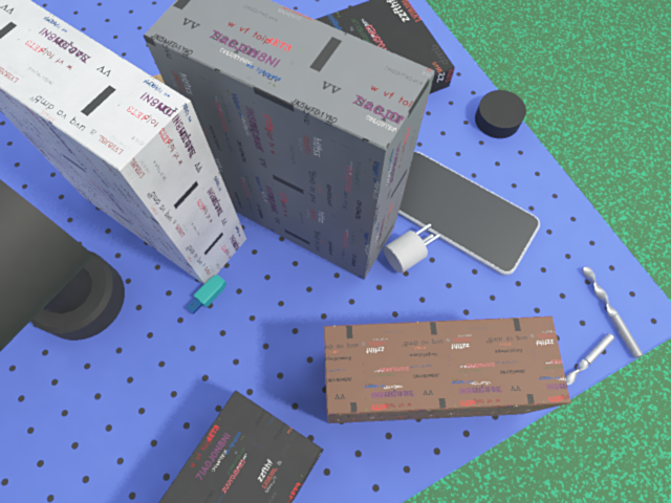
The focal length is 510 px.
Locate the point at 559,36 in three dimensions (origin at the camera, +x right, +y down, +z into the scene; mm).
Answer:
(706, -679, 1595)

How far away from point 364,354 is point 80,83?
0.247 m

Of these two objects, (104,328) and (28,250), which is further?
(104,328)

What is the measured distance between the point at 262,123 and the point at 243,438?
213 millimetres

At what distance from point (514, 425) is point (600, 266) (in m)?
0.173

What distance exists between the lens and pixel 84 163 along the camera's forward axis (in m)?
0.334

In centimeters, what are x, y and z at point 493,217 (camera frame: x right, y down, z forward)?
(15.1, -3.3, 48.5)

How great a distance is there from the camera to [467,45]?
1.580m

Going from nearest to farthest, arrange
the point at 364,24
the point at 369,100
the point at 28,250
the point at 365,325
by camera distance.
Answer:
the point at 28,250 → the point at 369,100 → the point at 365,325 → the point at 364,24

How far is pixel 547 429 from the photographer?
1153 mm

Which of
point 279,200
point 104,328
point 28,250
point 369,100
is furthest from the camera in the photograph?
point 104,328

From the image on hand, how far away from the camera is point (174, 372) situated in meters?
0.438

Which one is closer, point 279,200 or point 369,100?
point 369,100

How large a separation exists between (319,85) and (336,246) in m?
0.173

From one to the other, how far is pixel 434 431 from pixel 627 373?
1.001 meters

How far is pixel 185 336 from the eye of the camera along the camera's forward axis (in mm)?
449

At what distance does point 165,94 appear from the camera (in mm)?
297

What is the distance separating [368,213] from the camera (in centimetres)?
34.5

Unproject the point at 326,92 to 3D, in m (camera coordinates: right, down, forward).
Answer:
(-0.005, -0.089, 0.284)

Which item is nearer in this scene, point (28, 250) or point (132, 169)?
point (28, 250)

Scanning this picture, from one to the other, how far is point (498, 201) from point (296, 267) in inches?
8.11

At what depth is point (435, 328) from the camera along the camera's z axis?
0.355 meters

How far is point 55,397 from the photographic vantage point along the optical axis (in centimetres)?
43.0
